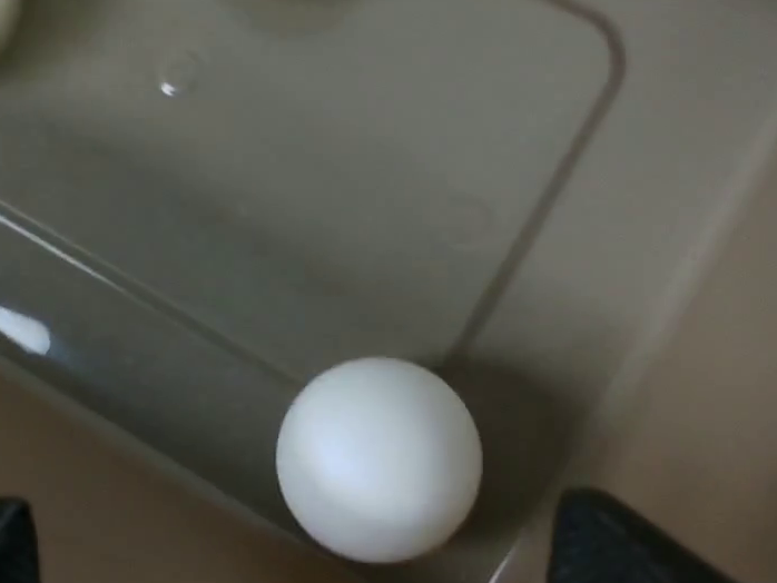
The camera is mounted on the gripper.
The ball located at x=380, y=441 width, in meters? Answer: 0.039 meters or so.
Camera distance of the ball located at x=380, y=441, in meters? Answer: Depth: 0.183 meters.
